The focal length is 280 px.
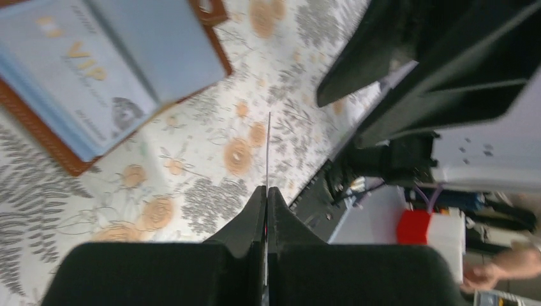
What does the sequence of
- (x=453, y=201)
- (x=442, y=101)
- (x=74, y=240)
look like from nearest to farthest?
(x=442, y=101) → (x=74, y=240) → (x=453, y=201)

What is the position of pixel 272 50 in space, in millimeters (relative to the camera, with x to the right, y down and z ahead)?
(0, -135, 351)

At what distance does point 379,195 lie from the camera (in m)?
0.67

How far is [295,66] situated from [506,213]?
136.7 cm

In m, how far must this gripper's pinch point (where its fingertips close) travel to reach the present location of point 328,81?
0.07

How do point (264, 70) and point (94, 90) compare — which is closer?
point (94, 90)

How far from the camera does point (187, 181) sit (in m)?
0.26

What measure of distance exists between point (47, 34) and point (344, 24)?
473mm

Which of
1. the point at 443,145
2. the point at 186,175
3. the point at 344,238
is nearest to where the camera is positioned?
the point at 186,175

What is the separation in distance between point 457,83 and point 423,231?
2.517 ft

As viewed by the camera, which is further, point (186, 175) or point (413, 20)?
point (186, 175)

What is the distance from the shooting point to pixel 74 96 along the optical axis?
0.18m

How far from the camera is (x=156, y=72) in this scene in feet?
0.71

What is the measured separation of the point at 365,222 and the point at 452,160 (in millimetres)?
260

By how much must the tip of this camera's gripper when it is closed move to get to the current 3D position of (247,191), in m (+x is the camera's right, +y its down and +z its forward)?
(-0.027, 0.023, 0.170)

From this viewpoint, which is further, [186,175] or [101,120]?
[186,175]

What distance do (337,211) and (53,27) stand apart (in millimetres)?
450

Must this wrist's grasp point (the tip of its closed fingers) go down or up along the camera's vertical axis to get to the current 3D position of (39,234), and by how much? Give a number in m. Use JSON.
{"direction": "down", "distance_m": 0.032}

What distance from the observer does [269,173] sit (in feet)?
1.15

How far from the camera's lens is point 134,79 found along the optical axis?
0.681 ft

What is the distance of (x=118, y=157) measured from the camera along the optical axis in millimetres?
210

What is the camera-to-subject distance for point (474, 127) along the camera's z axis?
38.3cm

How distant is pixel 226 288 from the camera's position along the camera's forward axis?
3.7cm

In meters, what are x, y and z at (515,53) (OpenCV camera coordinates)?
(0.110, -0.046, 0.122)

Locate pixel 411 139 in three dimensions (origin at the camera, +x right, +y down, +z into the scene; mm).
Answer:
(225, -27, 441)

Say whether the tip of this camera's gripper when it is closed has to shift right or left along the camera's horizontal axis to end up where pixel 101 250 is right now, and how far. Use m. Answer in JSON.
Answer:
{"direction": "left", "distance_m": 0.018}

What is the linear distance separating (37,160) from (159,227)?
102 millimetres
